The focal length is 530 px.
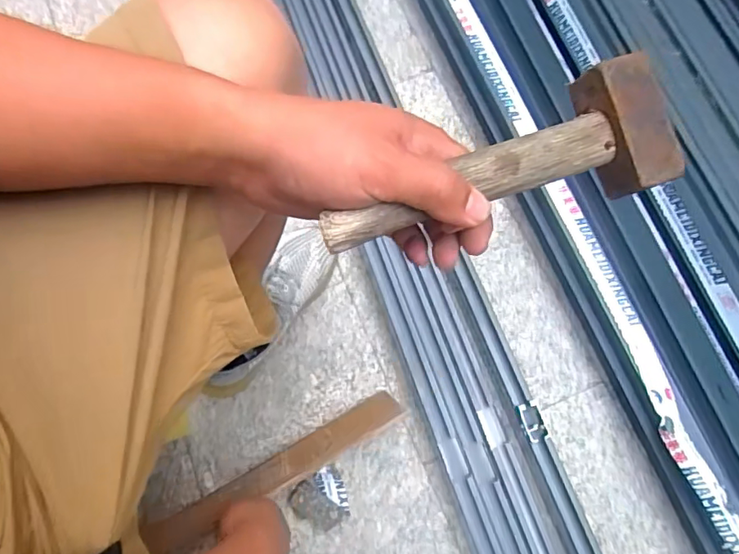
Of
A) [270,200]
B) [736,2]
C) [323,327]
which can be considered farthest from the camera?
[736,2]

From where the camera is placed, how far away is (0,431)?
332 millimetres

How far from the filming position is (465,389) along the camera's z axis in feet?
2.477

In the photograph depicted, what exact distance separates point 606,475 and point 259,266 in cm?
59.9

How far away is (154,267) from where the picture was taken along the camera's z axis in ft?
1.138

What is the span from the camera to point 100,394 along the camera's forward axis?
359 mm

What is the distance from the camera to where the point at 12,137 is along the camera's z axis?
0.891 ft

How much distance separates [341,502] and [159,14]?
0.637 m

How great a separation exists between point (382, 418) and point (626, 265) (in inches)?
16.24

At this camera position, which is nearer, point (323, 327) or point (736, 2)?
point (323, 327)

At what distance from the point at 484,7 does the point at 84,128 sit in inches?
37.57

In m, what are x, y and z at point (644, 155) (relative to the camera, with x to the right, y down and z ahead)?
(0.162, -0.072, 0.316)

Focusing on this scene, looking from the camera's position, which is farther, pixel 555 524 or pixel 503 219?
pixel 503 219

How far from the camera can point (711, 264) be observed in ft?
2.531

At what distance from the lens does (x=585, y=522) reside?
0.737m

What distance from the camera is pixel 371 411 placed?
0.725 meters

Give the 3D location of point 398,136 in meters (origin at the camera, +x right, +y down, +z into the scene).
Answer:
(0.015, -0.074, 0.283)

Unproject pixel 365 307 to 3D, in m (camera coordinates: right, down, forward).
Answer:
(-0.007, 0.047, 0.827)

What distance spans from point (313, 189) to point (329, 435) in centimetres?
51.8

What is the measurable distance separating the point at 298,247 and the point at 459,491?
406 mm

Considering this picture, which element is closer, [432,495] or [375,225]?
[375,225]

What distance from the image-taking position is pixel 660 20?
0.961 meters

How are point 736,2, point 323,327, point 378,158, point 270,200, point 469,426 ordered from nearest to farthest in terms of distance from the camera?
point 378,158 < point 270,200 < point 469,426 < point 323,327 < point 736,2
